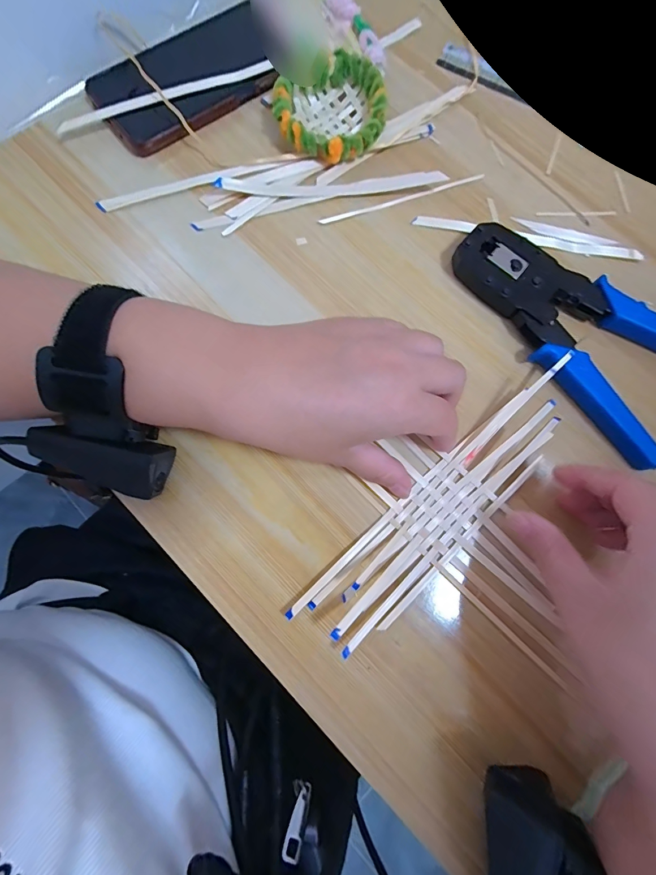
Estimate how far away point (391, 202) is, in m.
0.28
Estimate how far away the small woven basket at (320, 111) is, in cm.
28.4
